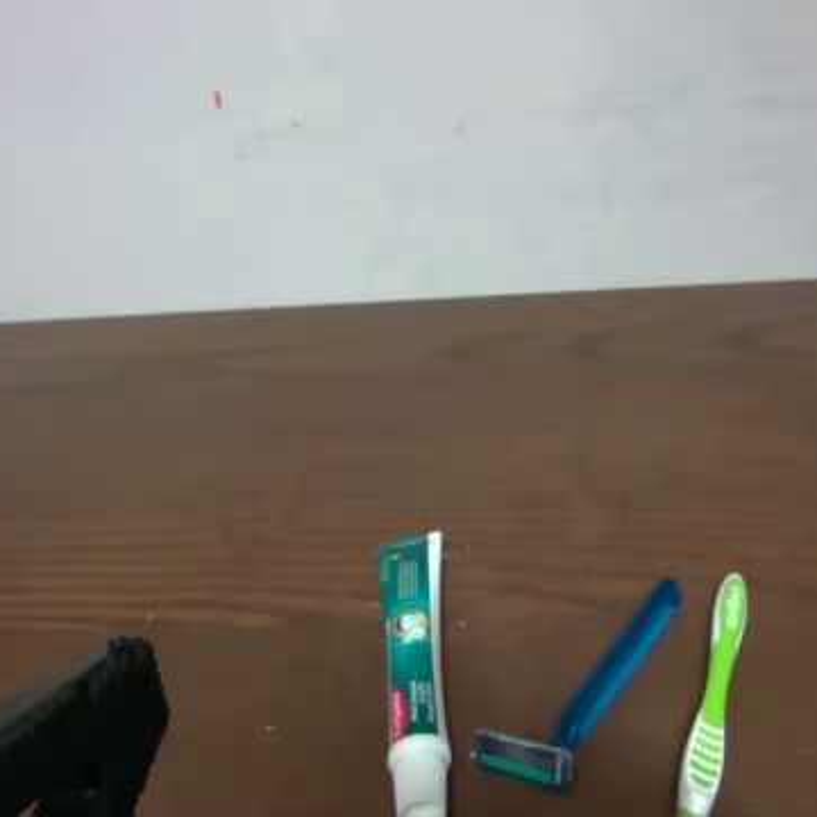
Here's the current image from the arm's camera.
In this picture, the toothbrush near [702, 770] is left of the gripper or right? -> Pretty sure it's right.
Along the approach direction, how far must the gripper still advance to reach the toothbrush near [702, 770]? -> Approx. 9.9 cm.
